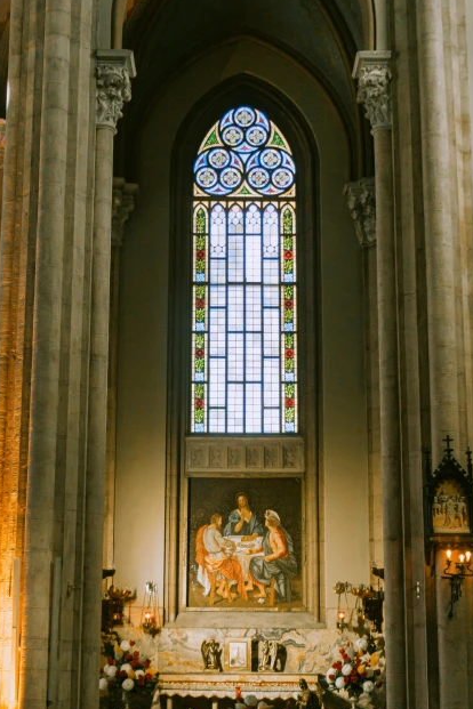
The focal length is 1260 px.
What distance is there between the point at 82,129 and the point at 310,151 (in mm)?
10272

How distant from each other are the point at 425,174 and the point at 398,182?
66 centimetres

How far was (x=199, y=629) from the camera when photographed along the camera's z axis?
958 inches

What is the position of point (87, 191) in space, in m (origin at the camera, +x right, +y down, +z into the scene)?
(-2.16, -2.37, 18.33)

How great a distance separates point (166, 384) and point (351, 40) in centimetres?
793

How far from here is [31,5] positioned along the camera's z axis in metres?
18.4

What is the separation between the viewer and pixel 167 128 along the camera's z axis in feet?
90.9

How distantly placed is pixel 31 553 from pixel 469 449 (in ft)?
19.1

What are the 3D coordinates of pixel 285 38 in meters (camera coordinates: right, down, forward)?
(1.06, -6.89, 27.60)

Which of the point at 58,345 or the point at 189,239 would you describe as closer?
the point at 58,345

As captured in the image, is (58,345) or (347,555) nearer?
(58,345)

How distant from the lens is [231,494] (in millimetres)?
25580

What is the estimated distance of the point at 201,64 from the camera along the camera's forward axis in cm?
2805

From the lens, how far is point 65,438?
16.9m

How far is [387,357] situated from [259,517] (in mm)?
8664

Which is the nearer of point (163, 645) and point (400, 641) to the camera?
point (400, 641)

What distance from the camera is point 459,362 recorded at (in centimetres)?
1674

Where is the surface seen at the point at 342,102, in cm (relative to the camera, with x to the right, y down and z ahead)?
(229, -547, 2745)

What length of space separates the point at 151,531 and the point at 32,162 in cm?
978

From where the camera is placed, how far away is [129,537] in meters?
25.2

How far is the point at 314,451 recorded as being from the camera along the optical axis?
1010 inches
